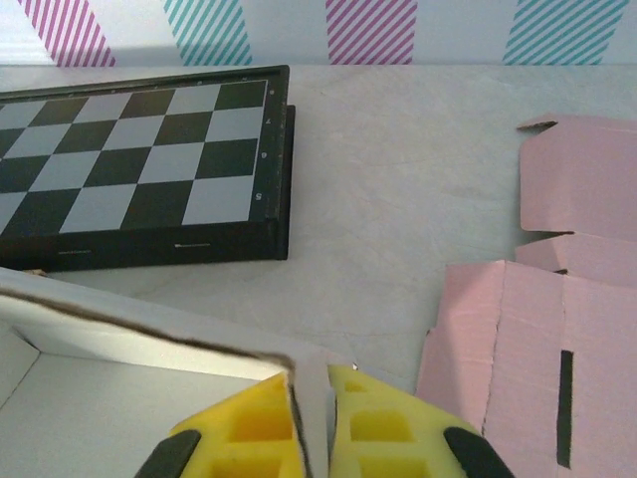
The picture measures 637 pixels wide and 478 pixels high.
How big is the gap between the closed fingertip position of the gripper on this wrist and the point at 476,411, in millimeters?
118

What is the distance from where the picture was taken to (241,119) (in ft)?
0.97

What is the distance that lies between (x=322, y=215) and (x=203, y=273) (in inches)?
3.64

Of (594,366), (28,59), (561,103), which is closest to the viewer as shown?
(594,366)

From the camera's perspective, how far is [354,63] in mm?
418

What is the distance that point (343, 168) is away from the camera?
31.3cm

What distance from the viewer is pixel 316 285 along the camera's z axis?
0.25m

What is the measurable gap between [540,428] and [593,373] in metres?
0.04

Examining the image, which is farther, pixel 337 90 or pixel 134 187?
pixel 337 90

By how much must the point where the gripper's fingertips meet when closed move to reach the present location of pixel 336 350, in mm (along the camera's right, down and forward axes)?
(11, 26, 127)

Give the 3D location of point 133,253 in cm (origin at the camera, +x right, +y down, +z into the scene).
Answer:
(-11.8, 0.9, 25.5)

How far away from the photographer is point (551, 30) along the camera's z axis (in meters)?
0.36

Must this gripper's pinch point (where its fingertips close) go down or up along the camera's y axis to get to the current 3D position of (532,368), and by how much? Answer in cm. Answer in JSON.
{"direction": "down", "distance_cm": 2.5}

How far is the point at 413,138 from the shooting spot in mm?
328

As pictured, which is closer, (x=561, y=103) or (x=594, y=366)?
(x=594, y=366)

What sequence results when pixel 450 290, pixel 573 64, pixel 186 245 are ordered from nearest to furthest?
pixel 450 290, pixel 186 245, pixel 573 64

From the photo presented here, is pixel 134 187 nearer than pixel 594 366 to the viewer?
No

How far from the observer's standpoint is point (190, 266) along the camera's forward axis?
266 millimetres

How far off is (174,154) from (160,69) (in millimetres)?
231

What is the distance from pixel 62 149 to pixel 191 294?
0.522ft

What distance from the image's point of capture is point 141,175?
0.27 meters

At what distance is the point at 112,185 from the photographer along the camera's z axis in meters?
0.26

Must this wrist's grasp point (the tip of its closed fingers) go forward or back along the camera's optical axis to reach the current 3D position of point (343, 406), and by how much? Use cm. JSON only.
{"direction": "back", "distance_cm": 2.1}

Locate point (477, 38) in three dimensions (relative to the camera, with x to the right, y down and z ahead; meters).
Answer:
(0.158, -0.196, 0.375)

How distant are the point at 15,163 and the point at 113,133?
0.241 feet

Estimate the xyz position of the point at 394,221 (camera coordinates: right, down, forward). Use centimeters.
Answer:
(5.6, -1.3, 27.4)

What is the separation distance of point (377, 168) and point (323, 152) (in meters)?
0.05
